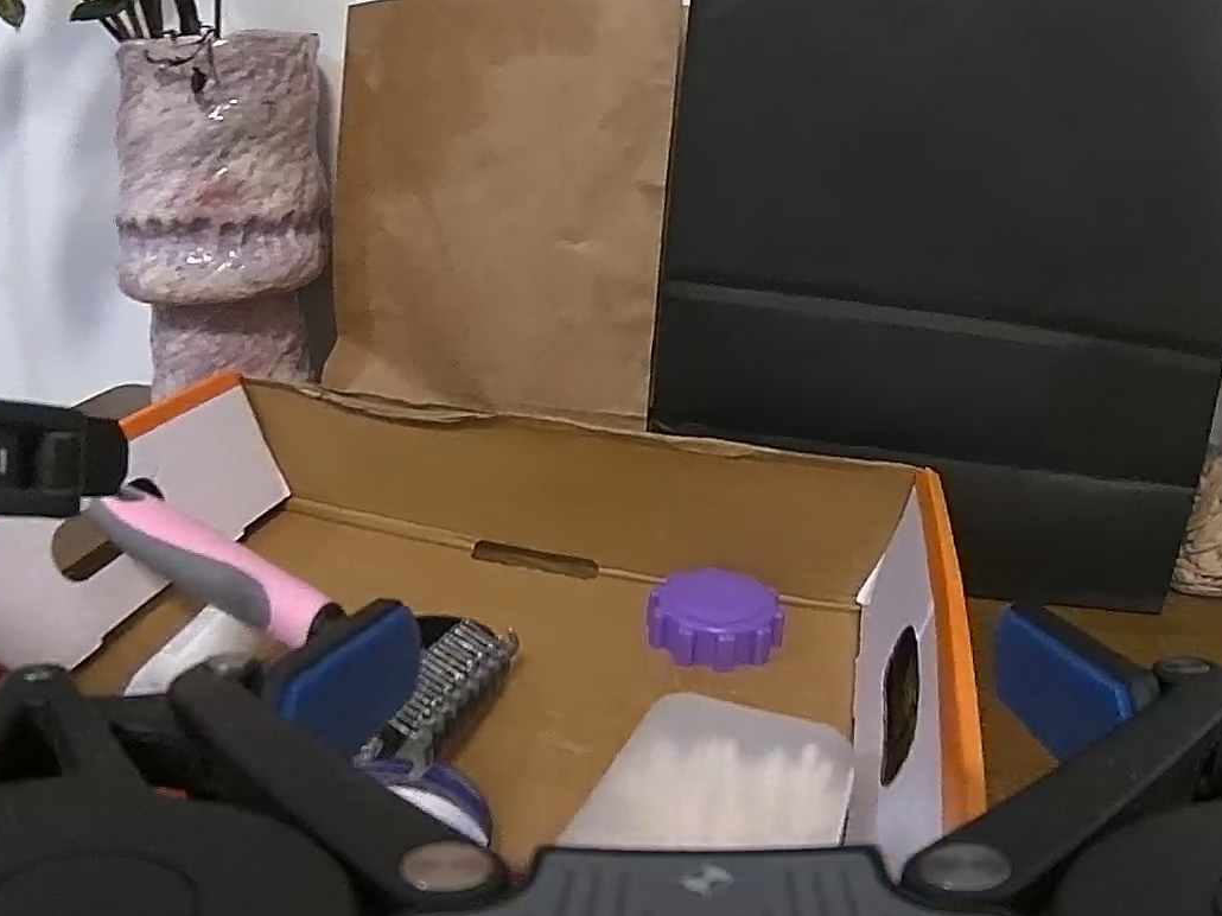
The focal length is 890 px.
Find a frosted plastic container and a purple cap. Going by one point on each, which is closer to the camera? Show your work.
Frosted plastic container: at (710, 771), depth: about 21.8 cm
Purple cap: at (710, 617), depth: about 32.5 cm
Depths: 21.8 < 32.5
Closer to the camera: frosted plastic container
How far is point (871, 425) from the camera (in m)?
0.378
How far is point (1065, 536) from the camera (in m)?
0.373
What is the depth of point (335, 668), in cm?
10.0
